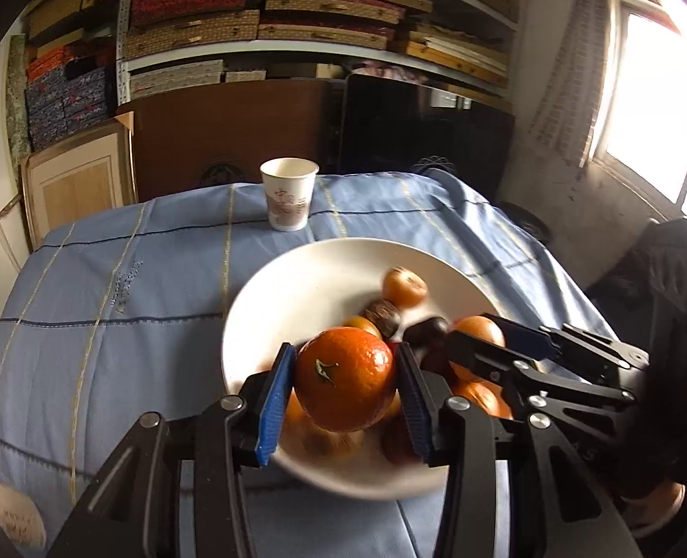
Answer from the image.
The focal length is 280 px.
I need to know: is the point at (419, 481) nearer the camera than the point at (387, 79) is? (Y/N)
Y
What's the distance from my viewpoint to the point at (218, 171) (centimetres)?
In this image, the depth of the point at (218, 171) is roughly 102.6 centimetres.
Please identify which of the point at (263, 399) and the point at (248, 297) is nearest the camera.
Of the point at (263, 399) and the point at (248, 297), nearest the camera position is the point at (263, 399).
how far away is the point at (480, 169) from the camera in this shot
(in centimetres)
Relative to the camera, the point at (480, 169) sits at a depth of 128.5 centimetres.
Let me know the depth of the point at (448, 287). (in centimetres)
The z-distance from the camera to the point at (448, 287) is 29.4 centimetres.
